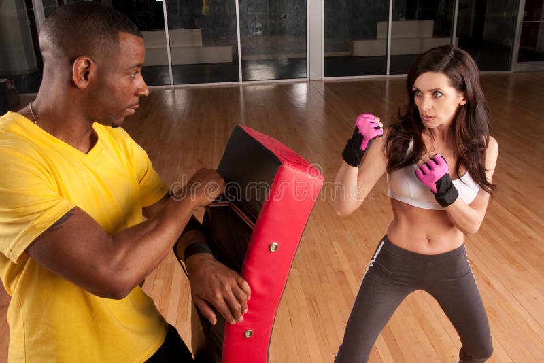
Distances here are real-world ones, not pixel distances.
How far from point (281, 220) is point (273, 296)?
17 centimetres

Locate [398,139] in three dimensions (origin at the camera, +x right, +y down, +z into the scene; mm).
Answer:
(460, -152, 1800)

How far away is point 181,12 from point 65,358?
8714 mm

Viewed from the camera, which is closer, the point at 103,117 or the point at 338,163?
the point at 103,117

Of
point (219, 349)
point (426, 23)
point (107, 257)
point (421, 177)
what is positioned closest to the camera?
point (107, 257)

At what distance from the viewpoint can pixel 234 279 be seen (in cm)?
97

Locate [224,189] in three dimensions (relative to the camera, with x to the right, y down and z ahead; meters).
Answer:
(-0.10, 0.02, 1.08)

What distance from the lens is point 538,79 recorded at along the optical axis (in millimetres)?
8883

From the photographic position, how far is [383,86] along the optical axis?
28.3 ft

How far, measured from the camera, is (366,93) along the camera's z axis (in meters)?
8.09

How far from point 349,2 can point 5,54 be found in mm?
6013

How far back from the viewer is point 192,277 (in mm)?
1058

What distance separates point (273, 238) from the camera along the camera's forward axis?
928 millimetres

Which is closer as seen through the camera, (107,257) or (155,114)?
(107,257)

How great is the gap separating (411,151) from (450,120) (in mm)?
194

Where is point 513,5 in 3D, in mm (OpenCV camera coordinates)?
(4584, -3333, 9367)

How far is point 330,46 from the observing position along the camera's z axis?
31.6ft

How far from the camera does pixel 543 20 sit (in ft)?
30.9

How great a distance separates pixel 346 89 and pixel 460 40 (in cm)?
312

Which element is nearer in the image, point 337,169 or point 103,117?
point 103,117

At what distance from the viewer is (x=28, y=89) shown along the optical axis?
8391 mm

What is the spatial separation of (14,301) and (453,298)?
1.40 metres

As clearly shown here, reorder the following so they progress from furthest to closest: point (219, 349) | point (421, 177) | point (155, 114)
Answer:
point (155, 114)
point (421, 177)
point (219, 349)
